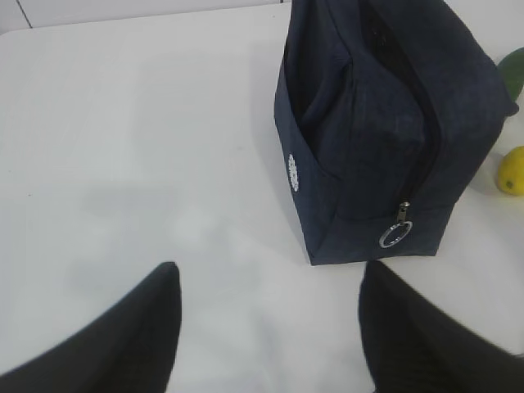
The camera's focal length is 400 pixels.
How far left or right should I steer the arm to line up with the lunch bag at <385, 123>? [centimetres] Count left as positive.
-7.2

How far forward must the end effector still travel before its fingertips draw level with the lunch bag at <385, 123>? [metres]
0.143

